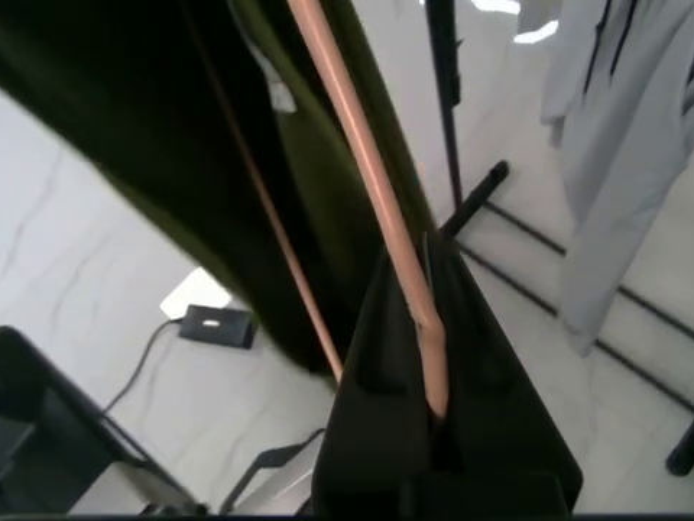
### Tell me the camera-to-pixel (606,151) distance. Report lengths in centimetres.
49.4 cm

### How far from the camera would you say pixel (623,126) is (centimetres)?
43.1 cm

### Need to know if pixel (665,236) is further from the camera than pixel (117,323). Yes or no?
no

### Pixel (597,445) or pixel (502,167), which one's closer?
pixel (597,445)

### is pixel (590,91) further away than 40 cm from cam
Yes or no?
yes

